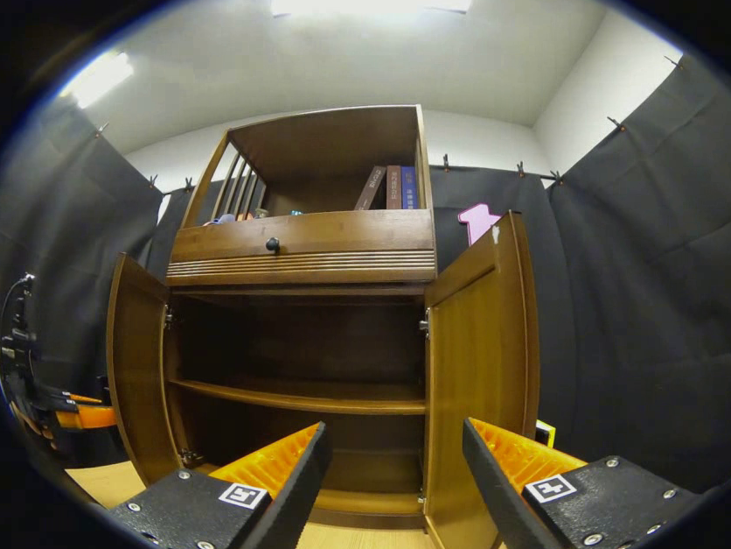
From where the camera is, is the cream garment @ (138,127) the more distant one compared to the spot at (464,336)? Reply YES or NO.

not in frame

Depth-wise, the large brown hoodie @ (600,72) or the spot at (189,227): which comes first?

no large brown hoodie visible

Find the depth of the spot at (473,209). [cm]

107.7

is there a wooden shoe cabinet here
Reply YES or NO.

YES

